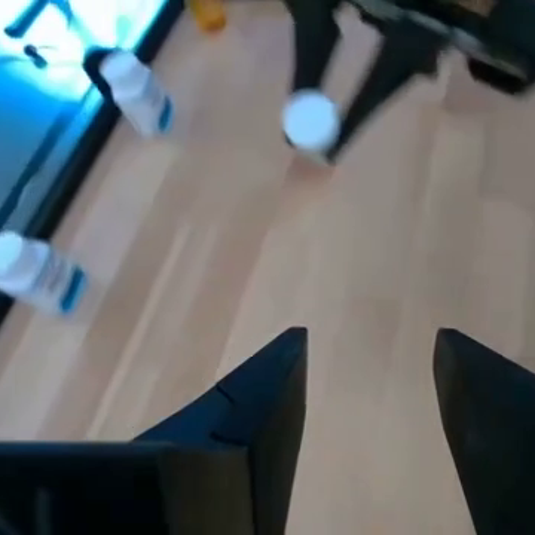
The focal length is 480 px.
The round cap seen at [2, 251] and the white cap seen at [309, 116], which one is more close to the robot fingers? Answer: The white cap.
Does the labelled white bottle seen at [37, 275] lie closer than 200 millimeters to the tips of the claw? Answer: No.
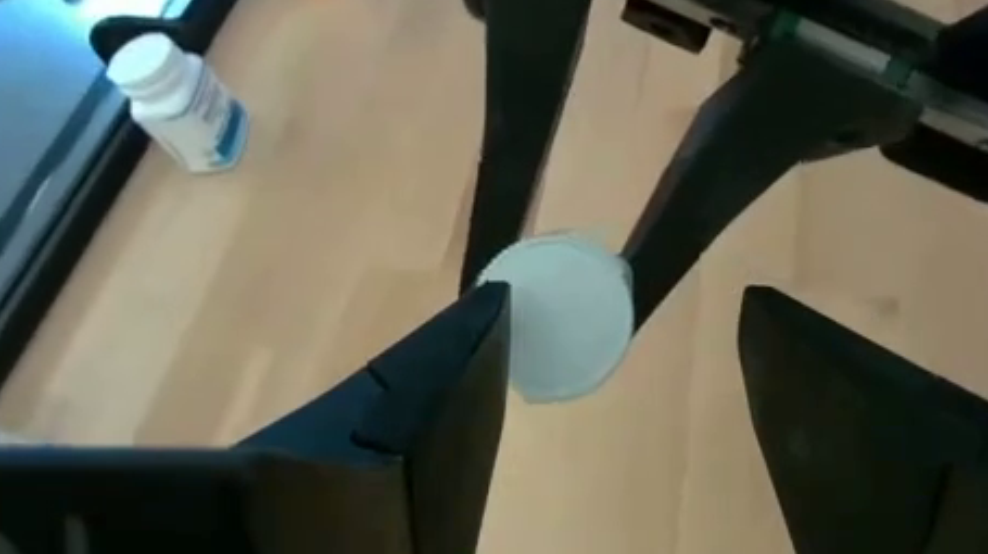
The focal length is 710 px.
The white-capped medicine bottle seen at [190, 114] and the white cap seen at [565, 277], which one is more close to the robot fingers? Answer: The white cap.
